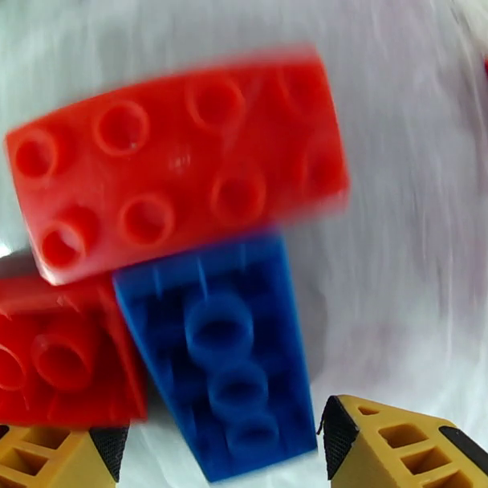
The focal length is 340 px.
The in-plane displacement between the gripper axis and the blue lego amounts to 2 mm left and 37 mm up.
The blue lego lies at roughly 65 mm from the camera.
